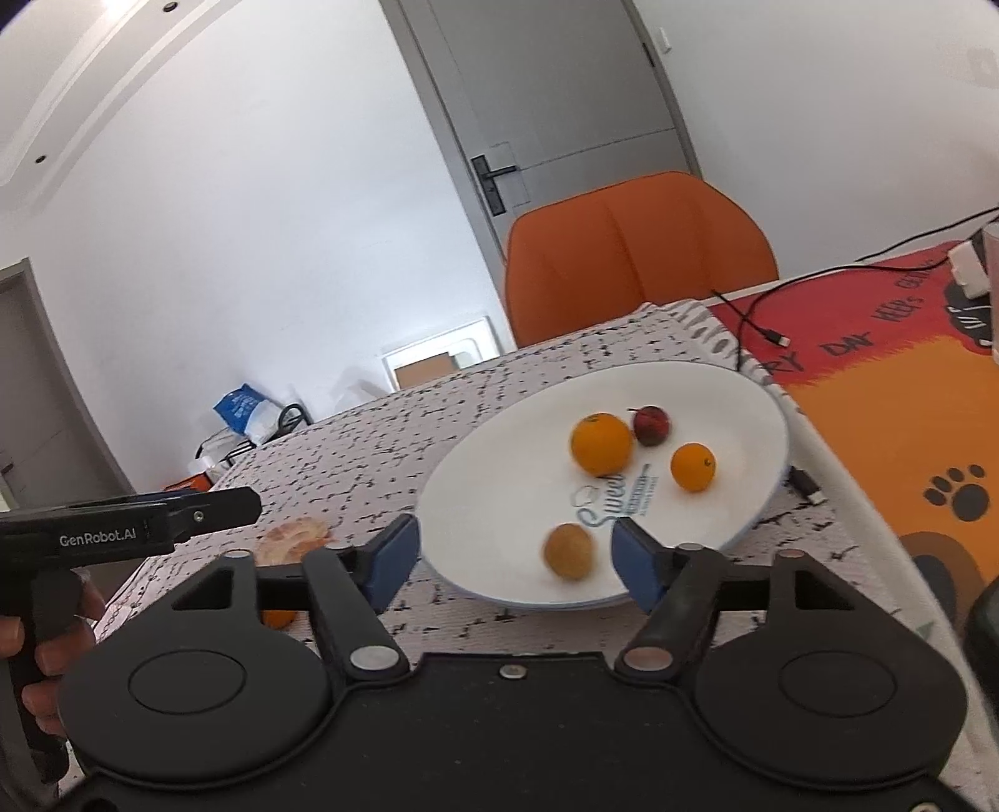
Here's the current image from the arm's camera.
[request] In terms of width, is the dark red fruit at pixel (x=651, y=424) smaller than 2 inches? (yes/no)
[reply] yes
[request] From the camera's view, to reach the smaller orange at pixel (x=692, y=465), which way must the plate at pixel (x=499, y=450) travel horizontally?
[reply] right
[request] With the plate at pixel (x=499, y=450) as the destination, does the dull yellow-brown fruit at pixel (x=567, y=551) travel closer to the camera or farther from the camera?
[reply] farther
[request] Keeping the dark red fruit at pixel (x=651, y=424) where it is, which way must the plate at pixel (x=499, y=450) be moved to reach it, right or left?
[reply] right
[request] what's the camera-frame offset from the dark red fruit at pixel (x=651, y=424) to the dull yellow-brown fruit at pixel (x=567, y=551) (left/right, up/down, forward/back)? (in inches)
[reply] 2.3 to the left; 2.2 down; 2.8 back
